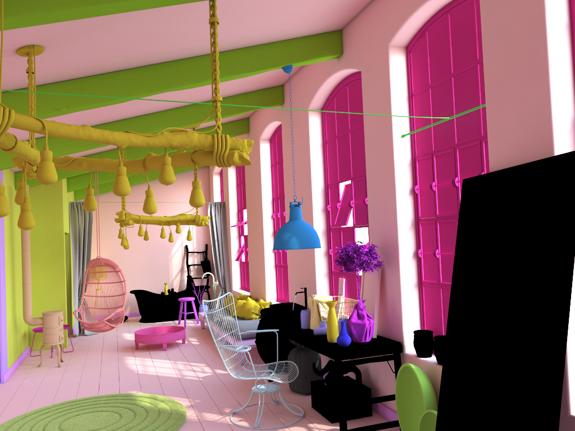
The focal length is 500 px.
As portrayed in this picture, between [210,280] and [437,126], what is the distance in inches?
385

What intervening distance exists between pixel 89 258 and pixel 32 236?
5.61 feet

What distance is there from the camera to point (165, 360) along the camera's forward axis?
7.72m

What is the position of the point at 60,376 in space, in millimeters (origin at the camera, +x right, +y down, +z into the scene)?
(-3209, 2197, 7054)

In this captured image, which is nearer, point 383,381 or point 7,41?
point 7,41

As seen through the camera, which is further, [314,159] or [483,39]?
[314,159]

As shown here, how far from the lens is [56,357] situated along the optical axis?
8267 mm

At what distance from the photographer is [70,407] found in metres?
5.49

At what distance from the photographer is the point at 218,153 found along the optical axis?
3.07 m

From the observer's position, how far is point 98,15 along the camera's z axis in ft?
9.62

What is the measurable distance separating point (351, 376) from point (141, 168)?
3454mm

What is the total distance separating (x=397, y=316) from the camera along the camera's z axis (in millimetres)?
4670

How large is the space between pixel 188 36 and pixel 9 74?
1510mm

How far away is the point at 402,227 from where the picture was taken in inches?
183

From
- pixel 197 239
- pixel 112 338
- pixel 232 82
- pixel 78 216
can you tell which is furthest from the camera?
pixel 197 239

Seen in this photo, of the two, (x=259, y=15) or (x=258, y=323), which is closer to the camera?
(x=259, y=15)

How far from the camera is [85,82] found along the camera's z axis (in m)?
4.67

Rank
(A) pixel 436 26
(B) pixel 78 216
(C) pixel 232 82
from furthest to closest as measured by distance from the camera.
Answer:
(B) pixel 78 216 > (C) pixel 232 82 > (A) pixel 436 26

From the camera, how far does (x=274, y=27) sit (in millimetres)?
4861

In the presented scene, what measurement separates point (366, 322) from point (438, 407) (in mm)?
1114

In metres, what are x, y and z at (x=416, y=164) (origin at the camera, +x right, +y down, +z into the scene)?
(1.21, -0.53, 4.66)

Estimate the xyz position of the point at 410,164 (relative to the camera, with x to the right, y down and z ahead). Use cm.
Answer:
(116, -54, 471)

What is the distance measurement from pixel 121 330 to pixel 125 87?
7.12 meters
